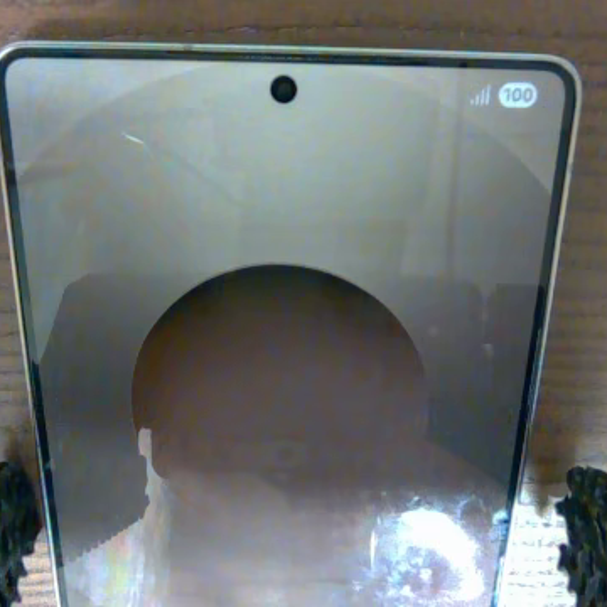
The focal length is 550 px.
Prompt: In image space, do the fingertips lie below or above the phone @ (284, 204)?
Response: In the 2D image, the fingertips are below the phone @ (284, 204).

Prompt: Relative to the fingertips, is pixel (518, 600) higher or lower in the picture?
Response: Pixel (518, 600) is lower in the picture.

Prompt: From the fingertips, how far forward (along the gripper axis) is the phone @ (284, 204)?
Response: Looks like 0.6 cm.

